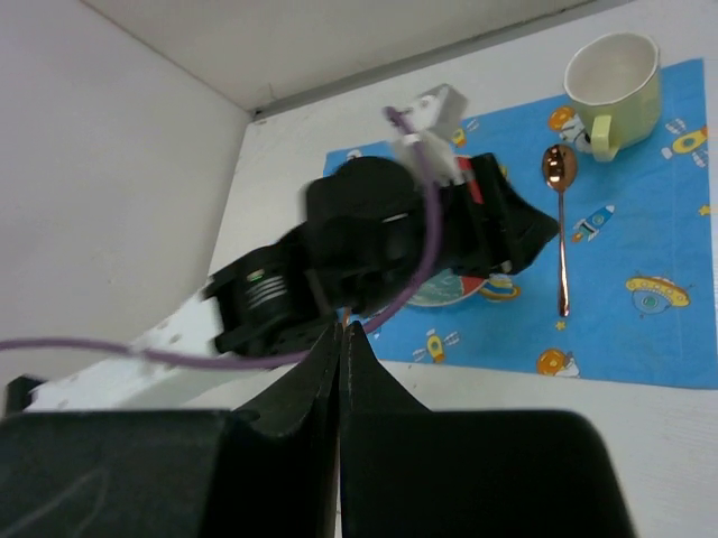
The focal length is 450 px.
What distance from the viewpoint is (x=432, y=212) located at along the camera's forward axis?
0.301m

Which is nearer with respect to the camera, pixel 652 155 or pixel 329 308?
pixel 329 308

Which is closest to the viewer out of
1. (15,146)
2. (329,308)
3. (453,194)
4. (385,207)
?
(385,207)

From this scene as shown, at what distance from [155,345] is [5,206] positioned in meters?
0.590

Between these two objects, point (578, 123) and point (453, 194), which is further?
point (578, 123)

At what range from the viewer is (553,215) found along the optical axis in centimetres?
53.1

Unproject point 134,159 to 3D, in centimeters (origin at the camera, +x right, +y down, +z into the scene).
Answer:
(-43.7, -21.7, 84.6)

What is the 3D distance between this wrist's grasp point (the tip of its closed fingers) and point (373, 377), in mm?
55

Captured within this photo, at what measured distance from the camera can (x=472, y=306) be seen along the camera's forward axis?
561 millimetres

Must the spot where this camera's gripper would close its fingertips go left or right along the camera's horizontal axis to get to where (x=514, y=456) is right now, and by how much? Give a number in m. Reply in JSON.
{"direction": "right", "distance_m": 0.016}

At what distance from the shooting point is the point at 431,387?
56.4 centimetres

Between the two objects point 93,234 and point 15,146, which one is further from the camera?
point 93,234

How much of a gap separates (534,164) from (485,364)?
263 mm

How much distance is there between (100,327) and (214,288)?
24.92 inches

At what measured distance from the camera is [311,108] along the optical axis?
0.896 meters

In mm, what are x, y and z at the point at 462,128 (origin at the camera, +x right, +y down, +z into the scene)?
(150, -212, 651)

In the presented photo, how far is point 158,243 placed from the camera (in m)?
0.888

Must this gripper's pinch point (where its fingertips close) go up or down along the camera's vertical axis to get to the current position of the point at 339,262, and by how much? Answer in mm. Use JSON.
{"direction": "up", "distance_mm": 25}

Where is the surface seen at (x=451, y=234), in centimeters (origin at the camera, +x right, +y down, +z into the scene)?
(6.6, -2.7, 32.2)

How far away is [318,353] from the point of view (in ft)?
0.370

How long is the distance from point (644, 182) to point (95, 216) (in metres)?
0.850

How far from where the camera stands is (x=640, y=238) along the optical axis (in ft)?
1.536

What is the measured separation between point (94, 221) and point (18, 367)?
0.269 metres

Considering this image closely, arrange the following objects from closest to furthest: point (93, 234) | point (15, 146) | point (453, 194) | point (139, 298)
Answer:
point (453, 194), point (15, 146), point (93, 234), point (139, 298)

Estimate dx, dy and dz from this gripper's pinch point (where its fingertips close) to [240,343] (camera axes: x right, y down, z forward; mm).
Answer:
(-71, 26, 132)

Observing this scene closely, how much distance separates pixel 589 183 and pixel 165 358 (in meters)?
0.485

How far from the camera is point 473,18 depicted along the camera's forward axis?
26.48 inches
